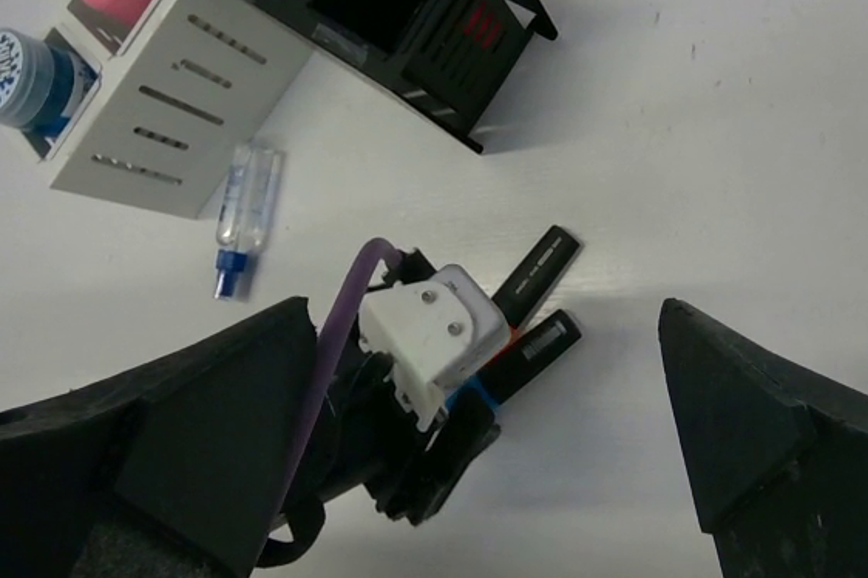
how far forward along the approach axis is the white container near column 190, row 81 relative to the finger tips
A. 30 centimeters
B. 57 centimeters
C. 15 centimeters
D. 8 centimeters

A.

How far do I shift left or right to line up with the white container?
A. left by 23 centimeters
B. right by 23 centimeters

A.

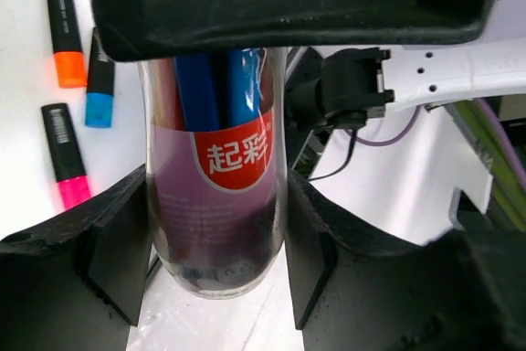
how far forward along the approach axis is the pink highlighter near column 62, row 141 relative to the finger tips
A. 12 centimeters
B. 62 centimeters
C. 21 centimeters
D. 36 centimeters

A.

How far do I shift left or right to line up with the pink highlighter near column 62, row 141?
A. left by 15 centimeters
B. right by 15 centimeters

A.

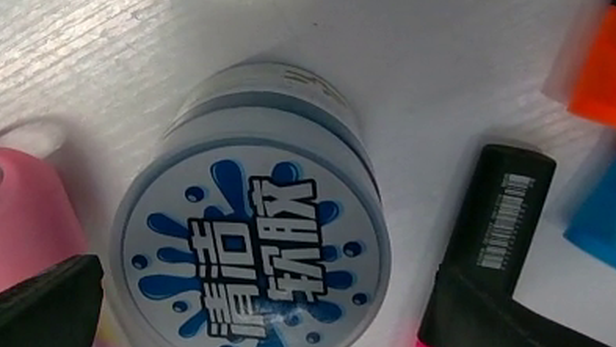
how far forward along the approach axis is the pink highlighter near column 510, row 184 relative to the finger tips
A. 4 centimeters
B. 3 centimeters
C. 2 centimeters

A.

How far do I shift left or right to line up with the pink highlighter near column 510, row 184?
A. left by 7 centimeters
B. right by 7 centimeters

B.

